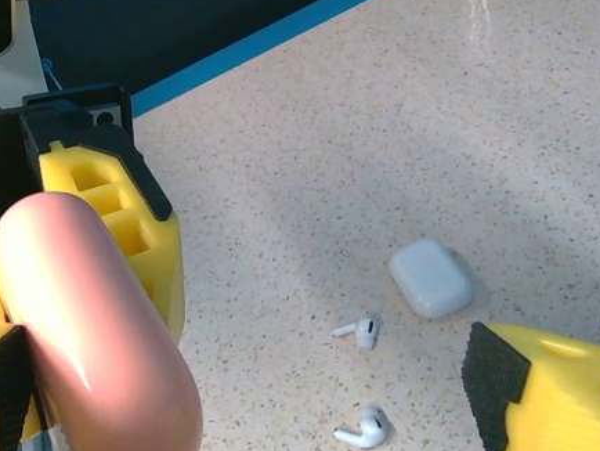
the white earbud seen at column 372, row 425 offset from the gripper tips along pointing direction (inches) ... 6.0
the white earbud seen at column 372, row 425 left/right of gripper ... right
